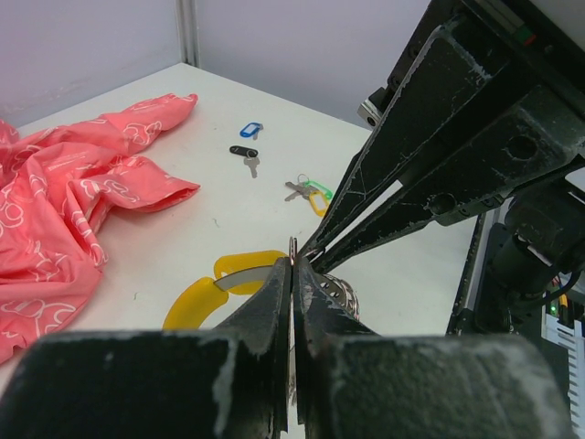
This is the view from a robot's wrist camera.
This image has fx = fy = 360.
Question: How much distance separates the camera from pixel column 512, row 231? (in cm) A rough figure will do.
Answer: ~38 cm

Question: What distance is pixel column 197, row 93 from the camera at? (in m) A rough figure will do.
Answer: ~0.72 m

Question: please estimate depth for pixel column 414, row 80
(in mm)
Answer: ~110 mm

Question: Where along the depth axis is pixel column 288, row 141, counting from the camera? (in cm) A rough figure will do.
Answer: ~63 cm

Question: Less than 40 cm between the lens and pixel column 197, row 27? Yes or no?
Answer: no

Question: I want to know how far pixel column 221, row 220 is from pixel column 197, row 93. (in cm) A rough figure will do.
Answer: ~37 cm

